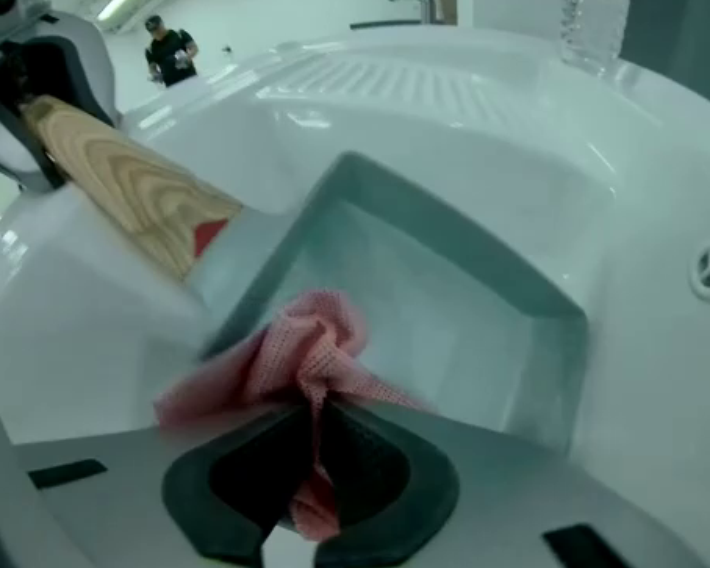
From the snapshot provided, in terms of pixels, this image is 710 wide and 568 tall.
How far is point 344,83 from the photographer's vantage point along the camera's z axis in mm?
173

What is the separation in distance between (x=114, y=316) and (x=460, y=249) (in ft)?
0.660

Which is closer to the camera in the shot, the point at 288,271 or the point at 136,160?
the point at 136,160

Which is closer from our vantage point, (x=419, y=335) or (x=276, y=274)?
(x=276, y=274)

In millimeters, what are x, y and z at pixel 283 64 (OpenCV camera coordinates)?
(-68, -235, 188)

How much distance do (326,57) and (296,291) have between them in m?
0.306

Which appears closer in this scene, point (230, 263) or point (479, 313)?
point (230, 263)

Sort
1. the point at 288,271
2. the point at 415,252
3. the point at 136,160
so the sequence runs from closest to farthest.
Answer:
1. the point at 136,160
2. the point at 288,271
3. the point at 415,252

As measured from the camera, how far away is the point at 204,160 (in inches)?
4.95

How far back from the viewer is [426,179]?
15.7 centimetres

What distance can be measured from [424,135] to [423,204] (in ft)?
0.201

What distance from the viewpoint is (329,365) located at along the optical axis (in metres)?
0.105

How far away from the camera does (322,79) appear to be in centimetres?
17.6

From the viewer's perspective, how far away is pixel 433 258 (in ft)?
0.498

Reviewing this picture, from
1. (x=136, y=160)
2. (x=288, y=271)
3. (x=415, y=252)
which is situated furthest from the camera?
(x=415, y=252)

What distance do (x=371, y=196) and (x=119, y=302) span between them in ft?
0.504

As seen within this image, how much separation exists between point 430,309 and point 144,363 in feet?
0.531

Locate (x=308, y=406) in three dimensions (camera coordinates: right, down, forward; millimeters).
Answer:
(-19, 55, 98)

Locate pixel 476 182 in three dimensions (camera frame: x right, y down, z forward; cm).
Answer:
(8.6, -7.0, 15.1)

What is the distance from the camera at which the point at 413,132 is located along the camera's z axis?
0.147 meters

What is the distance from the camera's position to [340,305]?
0.115 metres

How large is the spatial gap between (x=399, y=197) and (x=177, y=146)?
15.1cm

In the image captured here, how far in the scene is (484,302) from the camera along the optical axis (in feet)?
0.504
